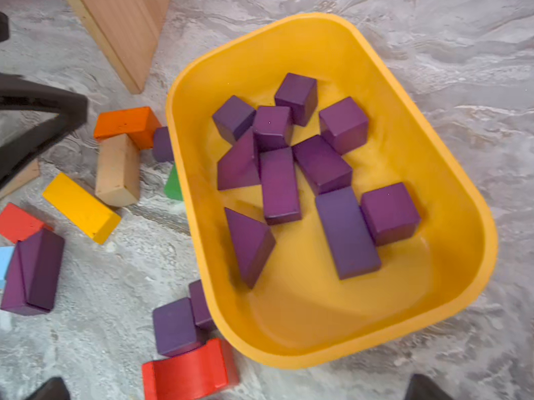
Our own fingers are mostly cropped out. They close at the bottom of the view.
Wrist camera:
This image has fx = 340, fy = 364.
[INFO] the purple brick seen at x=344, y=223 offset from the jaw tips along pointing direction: 15.7 centimeters
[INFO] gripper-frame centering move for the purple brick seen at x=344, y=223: Right by 8.1 centimeters, down by 3.8 centimeters
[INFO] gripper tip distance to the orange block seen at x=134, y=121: 29.2 centimeters
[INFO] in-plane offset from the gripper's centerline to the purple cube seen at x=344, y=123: Right by 8.7 centimeters, up by 1.8 centimeters
